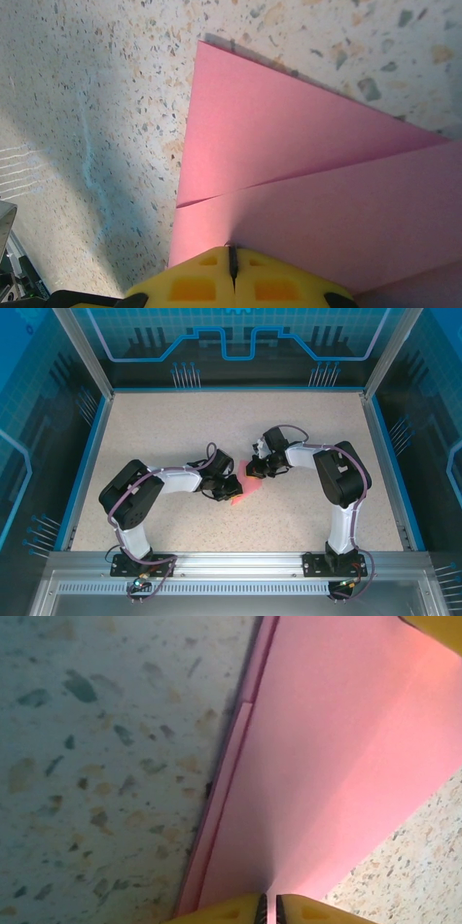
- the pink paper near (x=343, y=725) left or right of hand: Right.
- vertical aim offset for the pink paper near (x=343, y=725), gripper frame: Up 4.3 cm.
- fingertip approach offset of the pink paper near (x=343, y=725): 1.4 cm.
